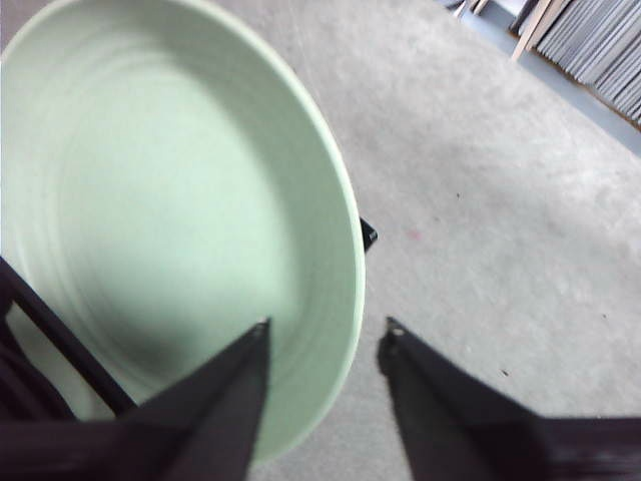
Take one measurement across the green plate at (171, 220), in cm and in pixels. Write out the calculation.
Physical size ≈ 18.1 cm
Opposite edges: (23, 27), (344, 379)
Apparent size = √((344 − 23)² + (379 − 27)²) = 476 px
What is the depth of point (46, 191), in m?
0.219
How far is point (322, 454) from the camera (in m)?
0.270
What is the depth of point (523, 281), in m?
0.426
